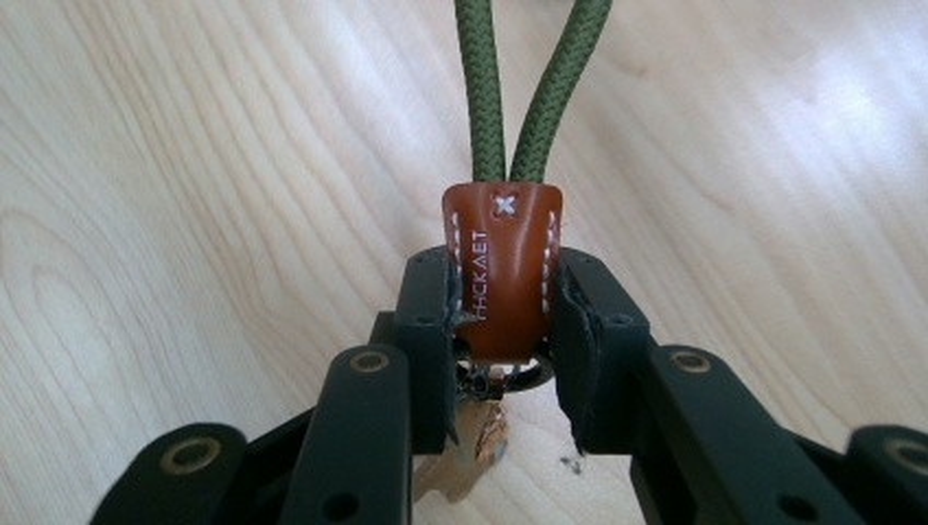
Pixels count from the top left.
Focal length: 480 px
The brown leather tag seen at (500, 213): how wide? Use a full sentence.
The span of the brown leather tag seen at (500, 213) from edge to edge is 1.9 centimeters.
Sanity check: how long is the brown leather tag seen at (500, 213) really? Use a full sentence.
In real life, the brown leather tag seen at (500, 213) is about 3.4 centimeters long.
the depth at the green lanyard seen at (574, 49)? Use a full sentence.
Looking through the camera, the green lanyard seen at (574, 49) is about 8.8 centimeters away.
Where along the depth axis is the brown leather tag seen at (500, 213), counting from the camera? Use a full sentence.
The camera is separated from the brown leather tag seen at (500, 213) by 8.6 centimeters.
